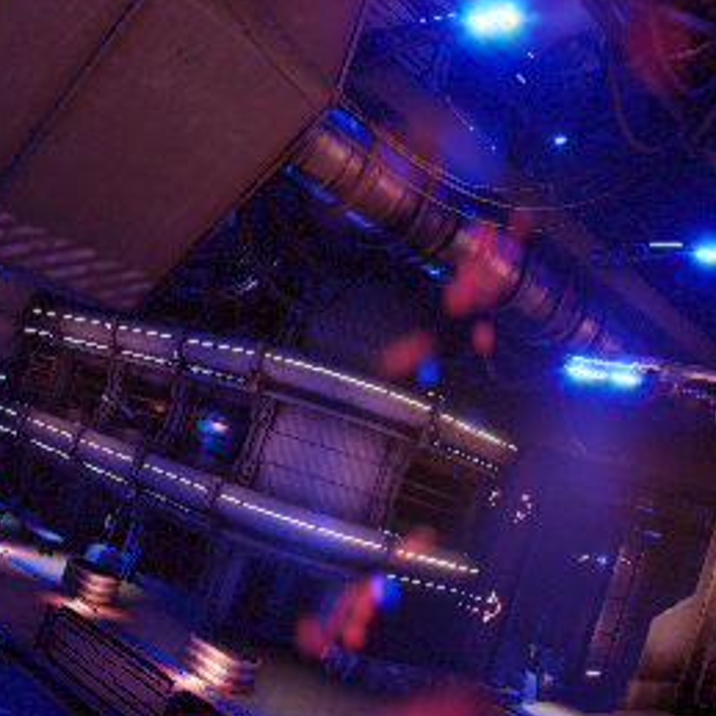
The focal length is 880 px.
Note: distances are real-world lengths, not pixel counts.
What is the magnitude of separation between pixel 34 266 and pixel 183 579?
18706 mm

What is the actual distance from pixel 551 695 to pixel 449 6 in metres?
28.6

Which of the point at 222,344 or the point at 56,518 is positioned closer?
the point at 222,344

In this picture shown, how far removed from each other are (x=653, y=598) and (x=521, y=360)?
76.7 ft

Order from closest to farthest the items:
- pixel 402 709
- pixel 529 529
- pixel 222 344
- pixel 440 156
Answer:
pixel 440 156
pixel 402 709
pixel 222 344
pixel 529 529

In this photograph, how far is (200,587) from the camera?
94.1 feet

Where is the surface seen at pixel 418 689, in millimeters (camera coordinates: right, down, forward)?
(1984, 10738, 27274)

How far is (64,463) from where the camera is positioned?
36.3 metres

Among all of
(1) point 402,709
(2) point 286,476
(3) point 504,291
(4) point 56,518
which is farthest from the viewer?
(4) point 56,518

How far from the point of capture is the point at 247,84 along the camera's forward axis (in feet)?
40.7

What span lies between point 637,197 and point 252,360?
14379 millimetres

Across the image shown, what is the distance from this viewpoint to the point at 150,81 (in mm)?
12053

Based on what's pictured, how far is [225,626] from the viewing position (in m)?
28.1

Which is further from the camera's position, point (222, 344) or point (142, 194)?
point (222, 344)

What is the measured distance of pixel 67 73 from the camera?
461 inches

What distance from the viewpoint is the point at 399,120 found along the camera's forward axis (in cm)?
1644

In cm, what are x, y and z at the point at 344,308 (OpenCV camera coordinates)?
(-37, -144, 2907)

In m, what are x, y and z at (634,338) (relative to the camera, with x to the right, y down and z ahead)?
(7.15, -0.40, 22.59)

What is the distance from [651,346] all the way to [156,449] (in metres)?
18.1

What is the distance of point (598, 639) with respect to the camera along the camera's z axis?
37253 mm

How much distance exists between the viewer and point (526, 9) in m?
42.3

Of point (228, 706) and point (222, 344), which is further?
point (222, 344)

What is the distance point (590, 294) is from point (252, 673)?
12.7m
